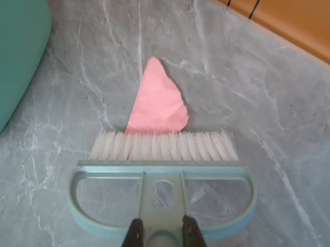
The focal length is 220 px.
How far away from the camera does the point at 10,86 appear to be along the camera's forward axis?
172 mm

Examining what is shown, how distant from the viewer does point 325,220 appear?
0.187m

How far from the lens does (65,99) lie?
8.01 inches

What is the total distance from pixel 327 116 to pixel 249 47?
4.16 inches

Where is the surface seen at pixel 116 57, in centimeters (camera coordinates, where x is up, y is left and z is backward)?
(6.6, 5.2, -22.7)

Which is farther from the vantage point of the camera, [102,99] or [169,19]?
[169,19]

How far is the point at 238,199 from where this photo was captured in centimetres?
18.6

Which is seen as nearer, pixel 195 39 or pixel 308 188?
pixel 308 188

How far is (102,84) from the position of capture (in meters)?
0.214

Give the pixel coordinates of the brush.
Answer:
(163, 167)

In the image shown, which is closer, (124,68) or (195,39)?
(124,68)

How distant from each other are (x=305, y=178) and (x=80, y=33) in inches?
10.18

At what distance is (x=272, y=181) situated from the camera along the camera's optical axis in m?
0.195

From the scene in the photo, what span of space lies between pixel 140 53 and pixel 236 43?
4.49 inches

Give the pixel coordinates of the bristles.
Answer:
(163, 146)

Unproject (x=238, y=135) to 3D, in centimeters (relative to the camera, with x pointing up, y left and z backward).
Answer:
(-1.0, -6.8, -20.8)

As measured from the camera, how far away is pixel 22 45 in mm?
170

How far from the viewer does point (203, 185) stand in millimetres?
187

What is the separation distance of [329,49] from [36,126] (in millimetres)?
343
